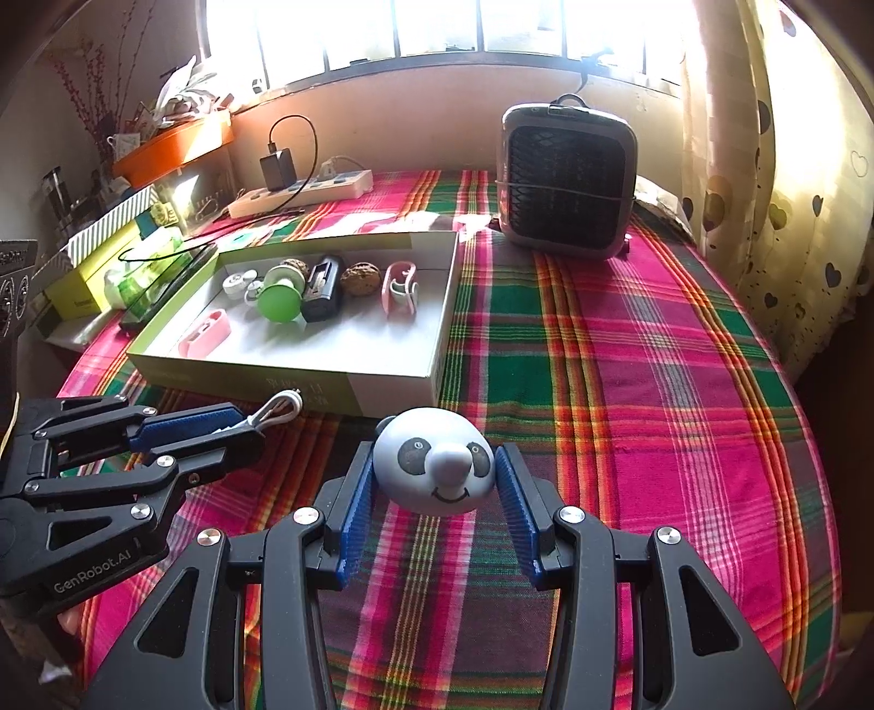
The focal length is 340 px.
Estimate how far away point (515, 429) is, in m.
0.163
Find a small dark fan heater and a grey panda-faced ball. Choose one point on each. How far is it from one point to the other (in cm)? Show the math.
Small dark fan heater: at (566, 161), depth ≈ 20.9 cm
Grey panda-faced ball: at (432, 459), depth ≈ 10.3 cm
Difference across the image ≈ 21.3 cm
Depth difference = 20.9 - 10.3 = 10.6 cm
Straight-line distance = sqrt(difference across the image^2 + depth difference^2) = sqrt(21.3^2 + 10.6^2) = 23.8 cm
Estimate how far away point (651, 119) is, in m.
0.354
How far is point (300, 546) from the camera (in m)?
0.066
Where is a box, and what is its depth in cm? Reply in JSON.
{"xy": [338, 380], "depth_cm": 15.2}
